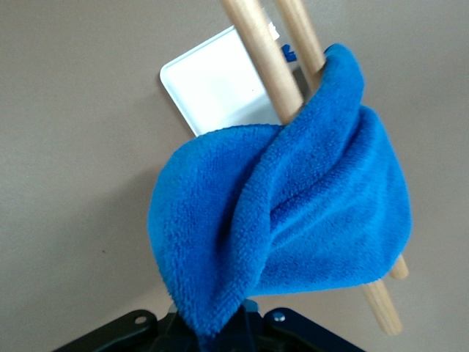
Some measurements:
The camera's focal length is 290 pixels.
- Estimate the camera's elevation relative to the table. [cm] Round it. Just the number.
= 26
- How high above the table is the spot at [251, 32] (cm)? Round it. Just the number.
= 13
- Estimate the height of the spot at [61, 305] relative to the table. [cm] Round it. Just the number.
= 0
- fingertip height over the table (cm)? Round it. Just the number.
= 12
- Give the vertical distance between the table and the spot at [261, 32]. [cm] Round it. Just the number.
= 14
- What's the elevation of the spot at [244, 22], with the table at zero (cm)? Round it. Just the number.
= 13
